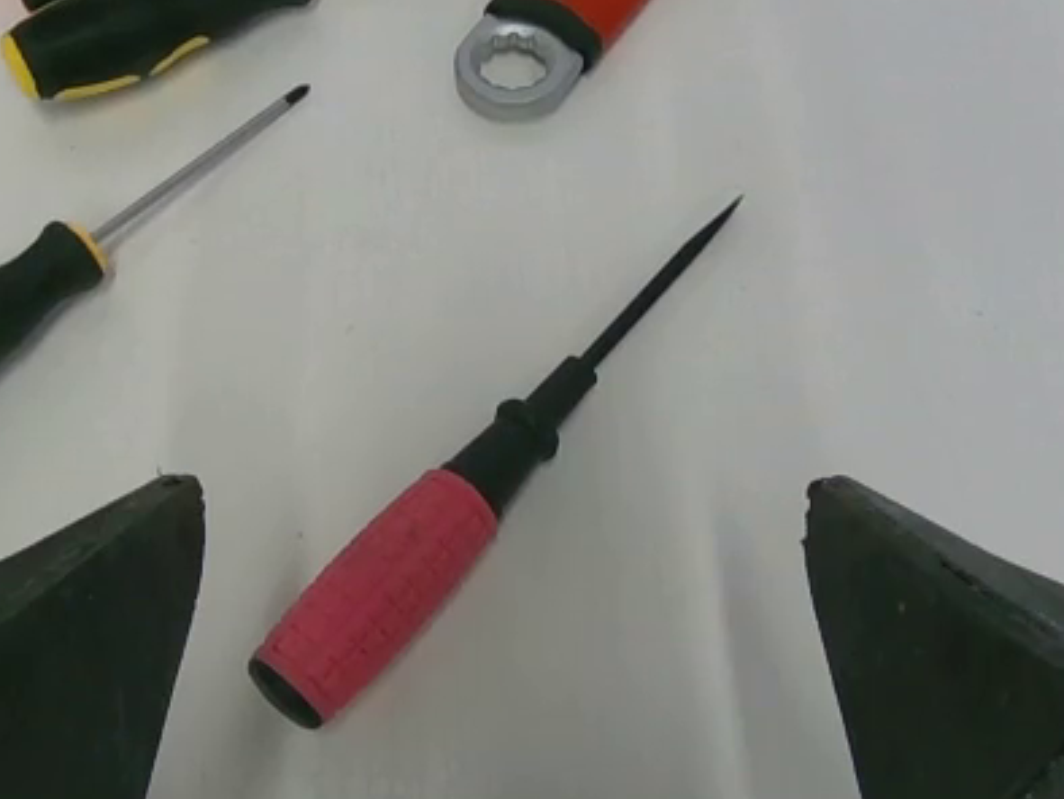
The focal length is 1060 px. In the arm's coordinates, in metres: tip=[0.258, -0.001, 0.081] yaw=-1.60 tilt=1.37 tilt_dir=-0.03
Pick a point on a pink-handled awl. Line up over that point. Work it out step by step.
Pink-handled awl: at (403, 565)
Where the gripper would land: (503, 642)
Offset right in the image ≈ -0.019 m
Offset up in the image ≈ 0.010 m
Image right, in the arm's axes = (cos(yaw), sin(yaw)) = (cos(-1.60), sin(-1.60)) = (-0.029, -1.000)
Image up, in the arm's axes = (-sin(yaw), cos(yaw)) = (1.000, -0.029)
Move = offset right · image right + offset up · image up = -0.019 · (-0.029, -1.000) + 0.010 · (1.000, -0.029) = (0.011, 0.019) m
Target = tip + move = (0.258, -0.001) + (0.011, 0.019) = (0.269, 0.018) m
Distance to move = √(0.011² + 0.019²) = 0.022 m
Already lined up (within 0.02 m)? 0.022 ≥ 0.02, so no
